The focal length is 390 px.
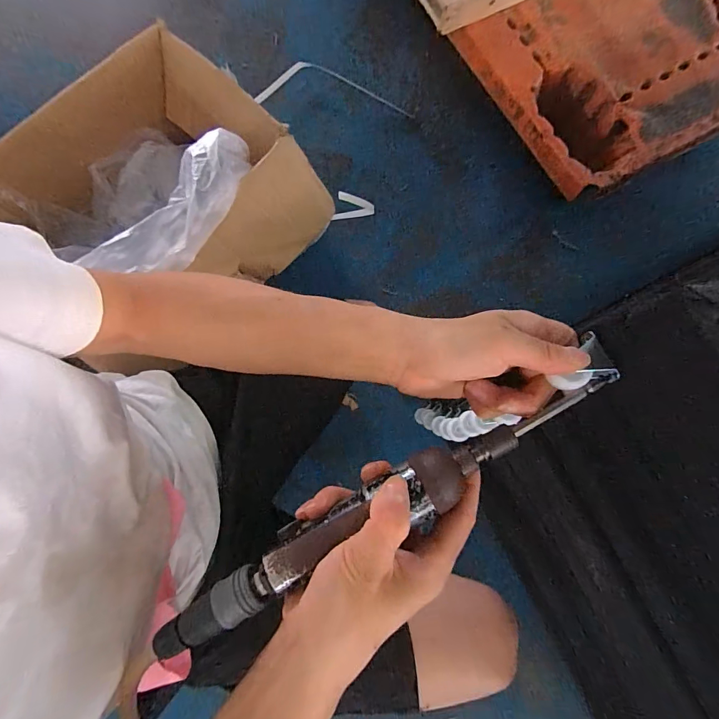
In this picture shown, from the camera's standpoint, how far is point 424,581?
0.229 m

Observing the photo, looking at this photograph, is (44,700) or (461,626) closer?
(44,700)

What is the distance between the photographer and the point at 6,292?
0.731 feet

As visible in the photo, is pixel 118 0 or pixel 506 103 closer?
pixel 506 103

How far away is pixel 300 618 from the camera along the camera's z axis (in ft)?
0.761

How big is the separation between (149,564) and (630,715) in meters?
0.737

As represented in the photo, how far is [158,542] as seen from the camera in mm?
333

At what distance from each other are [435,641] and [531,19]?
1.014 metres

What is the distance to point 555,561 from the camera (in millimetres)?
712

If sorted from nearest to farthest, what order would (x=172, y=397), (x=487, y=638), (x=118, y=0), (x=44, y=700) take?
(x=44, y=700) < (x=487, y=638) < (x=172, y=397) < (x=118, y=0)

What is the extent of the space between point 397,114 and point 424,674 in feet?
3.233

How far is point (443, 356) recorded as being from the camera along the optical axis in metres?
0.253

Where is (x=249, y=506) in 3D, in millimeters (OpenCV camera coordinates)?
(-132, 177, 471)

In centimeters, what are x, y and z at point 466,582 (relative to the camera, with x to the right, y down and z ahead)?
(12.0, 25.1, 44.5)

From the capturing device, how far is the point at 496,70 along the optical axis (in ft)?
2.400

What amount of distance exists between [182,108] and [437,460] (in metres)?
0.738

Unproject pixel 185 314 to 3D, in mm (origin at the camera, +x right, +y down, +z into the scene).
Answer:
(-136, -35, 303)

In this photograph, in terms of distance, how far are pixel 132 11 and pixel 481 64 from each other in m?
0.916

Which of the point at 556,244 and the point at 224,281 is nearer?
the point at 224,281

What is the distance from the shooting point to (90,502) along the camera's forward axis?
0.955 feet

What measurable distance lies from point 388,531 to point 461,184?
2.643 feet

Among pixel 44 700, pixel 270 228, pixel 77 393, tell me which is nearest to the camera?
pixel 44 700

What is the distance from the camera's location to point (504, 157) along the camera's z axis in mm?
811
